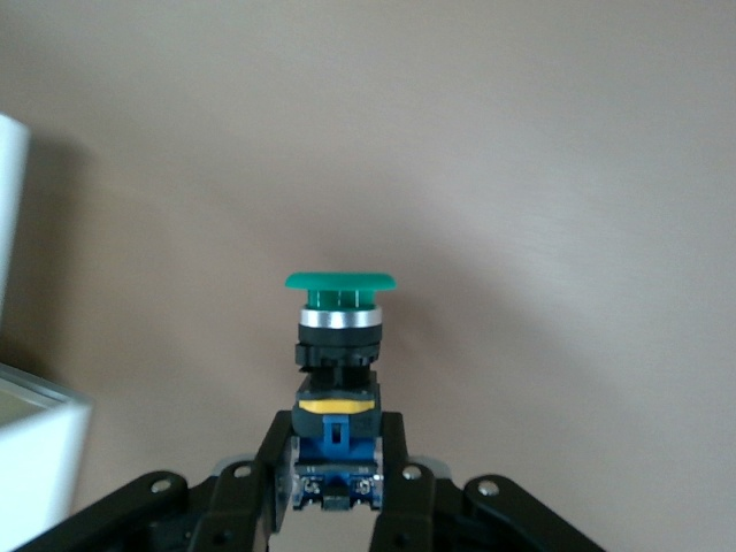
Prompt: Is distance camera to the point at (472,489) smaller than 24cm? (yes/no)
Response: yes

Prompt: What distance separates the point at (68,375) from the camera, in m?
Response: 0.355m

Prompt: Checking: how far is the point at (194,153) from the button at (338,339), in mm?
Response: 234mm

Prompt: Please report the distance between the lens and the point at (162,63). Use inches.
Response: 12.4in

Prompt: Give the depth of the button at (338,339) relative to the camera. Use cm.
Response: 14.3cm

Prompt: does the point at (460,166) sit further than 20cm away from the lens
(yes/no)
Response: yes

